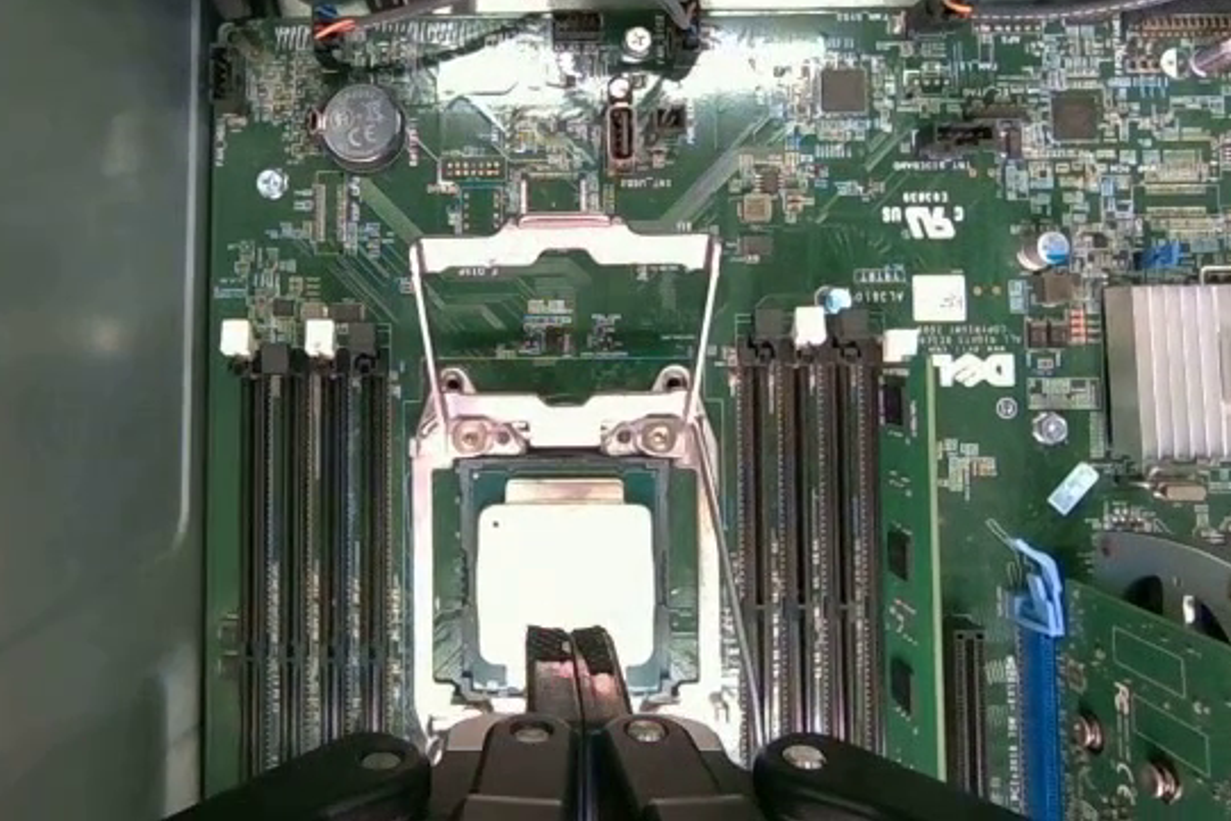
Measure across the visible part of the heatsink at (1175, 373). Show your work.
Real size ≈ 4.1 cm
Edges: (1175, 287), (1175, 460)
Size in the image = 460 - 287 = 173 px
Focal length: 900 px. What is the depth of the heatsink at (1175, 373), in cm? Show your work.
Depth = focal length * real size / size in the image = 900 * 4.1 / 173 = 21.3 cm
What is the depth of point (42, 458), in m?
0.16
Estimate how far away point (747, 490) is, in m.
0.22
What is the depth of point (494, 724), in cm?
11.1
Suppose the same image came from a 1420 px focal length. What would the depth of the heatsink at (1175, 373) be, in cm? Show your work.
Depth = focal length * real size / size in the image = 1420 * 4.1 / 173 = 33.7 cm
